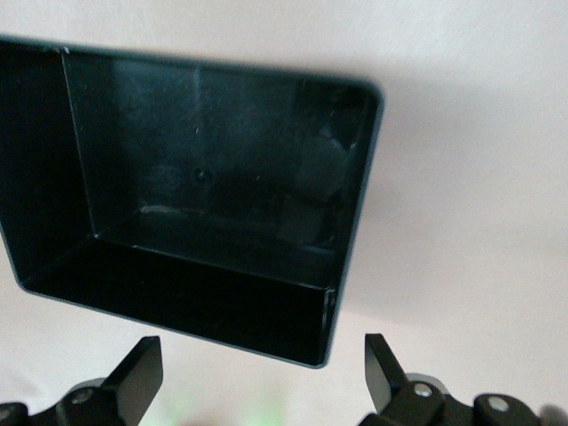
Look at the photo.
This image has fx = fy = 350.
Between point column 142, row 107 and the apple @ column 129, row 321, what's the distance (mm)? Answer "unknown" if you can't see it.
unknown
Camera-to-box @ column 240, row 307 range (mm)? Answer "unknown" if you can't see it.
364 millimetres
